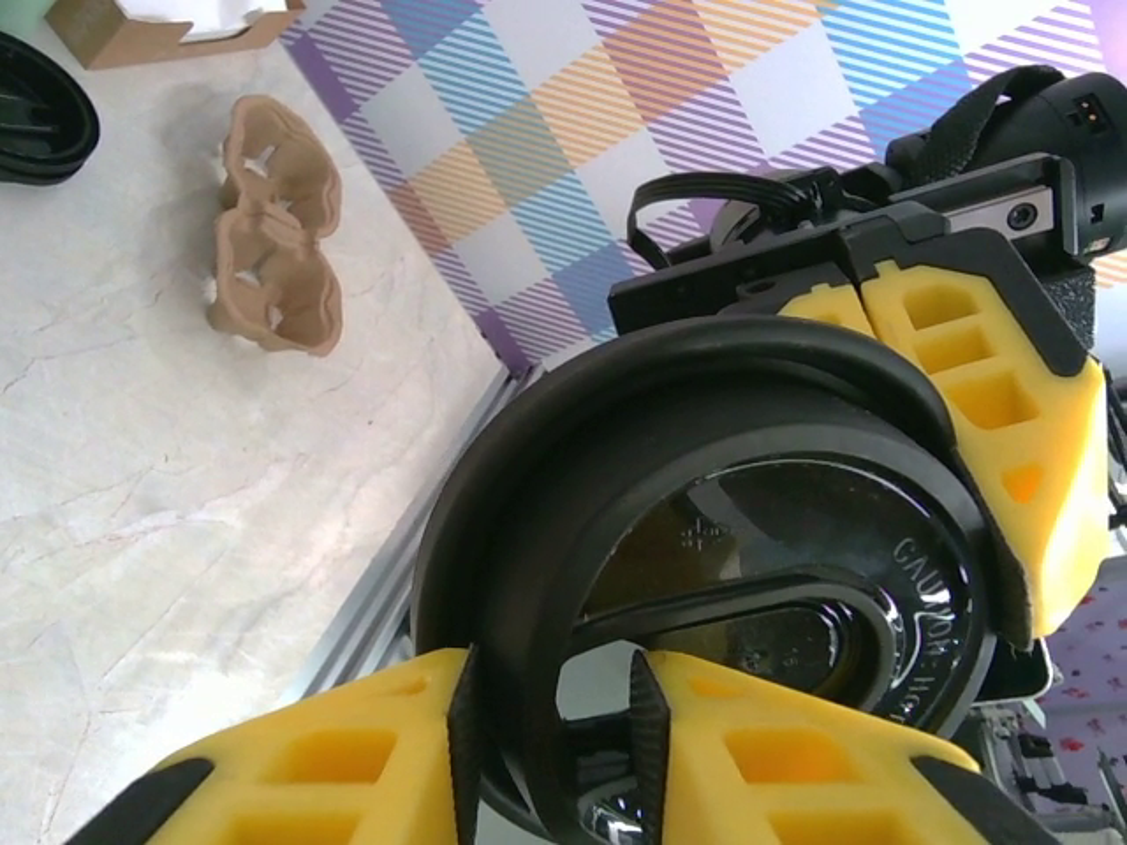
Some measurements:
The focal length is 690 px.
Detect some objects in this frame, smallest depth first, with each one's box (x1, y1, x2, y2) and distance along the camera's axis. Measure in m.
black plastic cup lid: [0, 33, 100, 185], 0.417 m
brown cardboard box: [48, 0, 305, 69], 0.460 m
brown cardboard cup carrier: [208, 95, 343, 356], 0.591 m
checkered tablecloth: [285, 0, 1127, 368], 0.731 m

